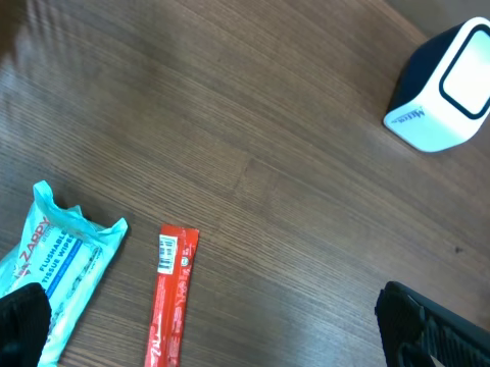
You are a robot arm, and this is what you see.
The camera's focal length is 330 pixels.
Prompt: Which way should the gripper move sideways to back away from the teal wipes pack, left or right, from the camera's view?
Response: Right

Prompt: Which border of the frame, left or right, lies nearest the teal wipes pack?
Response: Left

